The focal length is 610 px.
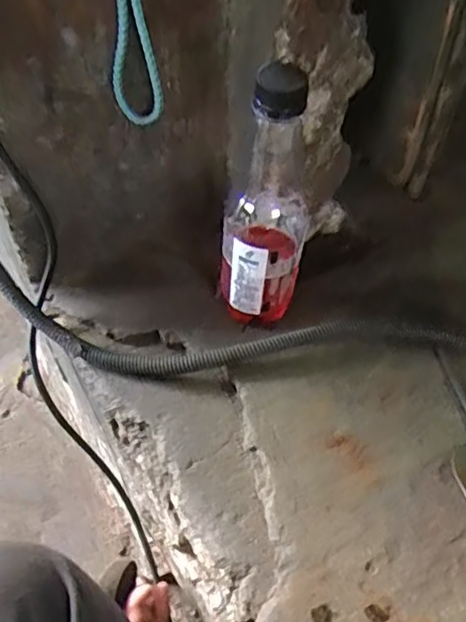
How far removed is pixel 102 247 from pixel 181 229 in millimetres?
70

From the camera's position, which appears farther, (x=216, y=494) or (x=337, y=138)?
(x=337, y=138)

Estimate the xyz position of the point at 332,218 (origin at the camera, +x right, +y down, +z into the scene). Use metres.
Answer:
(0.094, -0.085, 0.583)

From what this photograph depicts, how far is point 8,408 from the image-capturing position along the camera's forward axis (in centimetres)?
69.6

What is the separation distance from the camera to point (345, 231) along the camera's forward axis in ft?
1.964

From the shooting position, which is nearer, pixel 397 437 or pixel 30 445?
pixel 397 437

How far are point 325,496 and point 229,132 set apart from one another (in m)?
0.290

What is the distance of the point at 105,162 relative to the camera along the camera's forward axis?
0.483 meters

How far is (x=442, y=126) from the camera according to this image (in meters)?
0.519

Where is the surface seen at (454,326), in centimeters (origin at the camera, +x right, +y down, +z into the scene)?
(18.1, 1.3, 49.5)

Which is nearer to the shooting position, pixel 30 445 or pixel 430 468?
pixel 430 468

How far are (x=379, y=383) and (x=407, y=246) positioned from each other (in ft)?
0.519

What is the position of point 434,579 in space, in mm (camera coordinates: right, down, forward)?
(125, 167, 364)

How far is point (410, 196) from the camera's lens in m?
0.602

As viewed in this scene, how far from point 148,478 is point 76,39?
30.3cm

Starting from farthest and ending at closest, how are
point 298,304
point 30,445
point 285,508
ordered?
point 30,445
point 298,304
point 285,508

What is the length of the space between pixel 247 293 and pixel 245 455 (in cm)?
11.8

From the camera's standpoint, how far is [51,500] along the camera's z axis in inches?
24.64

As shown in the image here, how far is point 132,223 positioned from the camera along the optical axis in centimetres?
53.4

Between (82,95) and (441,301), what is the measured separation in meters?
0.321

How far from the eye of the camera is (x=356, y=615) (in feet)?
1.143

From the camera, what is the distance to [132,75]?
43.0 cm

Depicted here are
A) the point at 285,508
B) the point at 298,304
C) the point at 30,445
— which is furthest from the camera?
the point at 30,445
